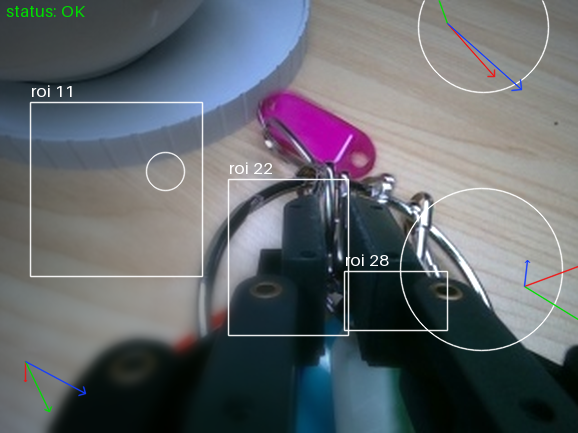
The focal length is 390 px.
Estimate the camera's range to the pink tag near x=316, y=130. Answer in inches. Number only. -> 5.5
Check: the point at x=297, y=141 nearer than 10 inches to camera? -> yes
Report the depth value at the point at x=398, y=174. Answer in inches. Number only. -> 5.8
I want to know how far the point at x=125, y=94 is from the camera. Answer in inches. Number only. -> 5.5
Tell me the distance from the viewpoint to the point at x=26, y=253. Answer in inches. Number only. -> 4.9
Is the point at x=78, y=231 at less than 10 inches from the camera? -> yes
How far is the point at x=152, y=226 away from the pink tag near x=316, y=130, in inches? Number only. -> 2.6
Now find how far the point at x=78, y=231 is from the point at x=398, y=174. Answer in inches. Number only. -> 4.4
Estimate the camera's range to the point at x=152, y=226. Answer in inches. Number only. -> 5.2
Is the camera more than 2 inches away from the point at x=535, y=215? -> yes
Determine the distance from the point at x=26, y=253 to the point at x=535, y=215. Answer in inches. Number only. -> 6.8
